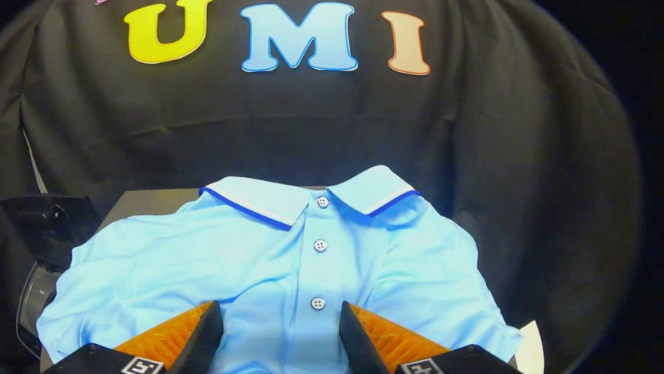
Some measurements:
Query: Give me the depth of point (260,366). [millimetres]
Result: 84 millimetres
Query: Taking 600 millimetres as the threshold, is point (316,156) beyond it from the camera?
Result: yes
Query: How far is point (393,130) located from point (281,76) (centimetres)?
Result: 42 centimetres
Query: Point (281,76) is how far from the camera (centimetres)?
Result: 66 centimetres
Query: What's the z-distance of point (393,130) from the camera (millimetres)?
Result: 807 millimetres
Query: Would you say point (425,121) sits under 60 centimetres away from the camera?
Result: no
